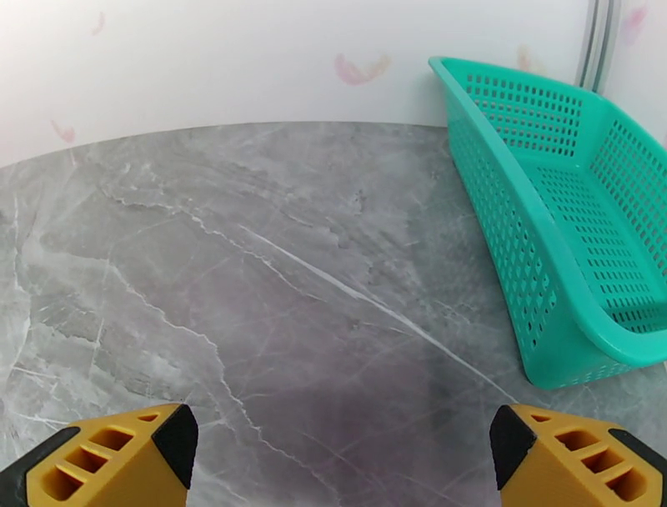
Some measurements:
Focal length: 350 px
Q: How much distance separates the camera from the spot at (x=233, y=18)?
A: about 325 mm
Q: Between the spot at (x=364, y=375) and the spot at (x=615, y=242), how much farther out is the latter?
A: about 80 mm
Q: Compare the depth of the spot at (x=372, y=327) and the spot at (x=258, y=26). Which is farther?
A: the spot at (x=258, y=26)
Q: How far into the scene is the spot at (x=532, y=273), counting from the camera?
A: about 165 mm
Q: How far back from the lens is the spot at (x=66, y=112)?
A: about 380 mm
